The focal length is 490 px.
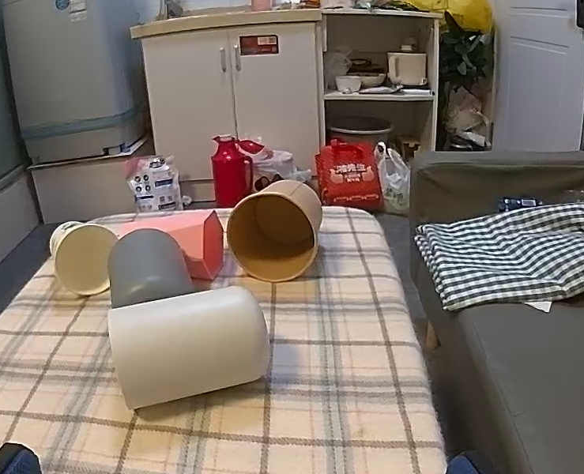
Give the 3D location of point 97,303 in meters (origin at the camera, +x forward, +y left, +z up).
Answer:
(0.442, 0.188, -0.062)

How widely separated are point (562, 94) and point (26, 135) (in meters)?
2.087

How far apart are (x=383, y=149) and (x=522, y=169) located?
0.887 meters

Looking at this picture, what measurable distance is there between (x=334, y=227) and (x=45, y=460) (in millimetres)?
410

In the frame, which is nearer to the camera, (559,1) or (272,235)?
(272,235)

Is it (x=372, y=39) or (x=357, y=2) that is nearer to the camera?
(x=357, y=2)

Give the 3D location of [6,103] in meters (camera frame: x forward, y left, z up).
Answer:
(1.780, 1.191, 0.619)

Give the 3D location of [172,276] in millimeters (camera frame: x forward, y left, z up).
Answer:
(374, 93, -30)

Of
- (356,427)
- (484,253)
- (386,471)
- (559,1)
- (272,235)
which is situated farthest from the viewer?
(559,1)

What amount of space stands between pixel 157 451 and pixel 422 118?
2057mm

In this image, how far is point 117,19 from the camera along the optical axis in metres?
1.781

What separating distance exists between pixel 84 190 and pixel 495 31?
1952 millimetres

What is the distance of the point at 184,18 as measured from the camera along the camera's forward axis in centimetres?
176.2

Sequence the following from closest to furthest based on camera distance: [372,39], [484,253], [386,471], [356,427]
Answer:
[386,471] → [356,427] → [484,253] → [372,39]

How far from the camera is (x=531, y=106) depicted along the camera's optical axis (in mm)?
1686

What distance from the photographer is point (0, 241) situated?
66.77 inches

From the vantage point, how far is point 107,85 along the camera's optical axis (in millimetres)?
1778

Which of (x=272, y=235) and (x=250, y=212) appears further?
(x=272, y=235)

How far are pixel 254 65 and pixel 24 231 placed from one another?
3.909ft

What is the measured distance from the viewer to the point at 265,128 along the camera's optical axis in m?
1.957

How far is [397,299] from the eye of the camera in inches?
17.13

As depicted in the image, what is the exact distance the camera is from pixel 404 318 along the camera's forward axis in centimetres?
41.1

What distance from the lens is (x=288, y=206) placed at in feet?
1.702
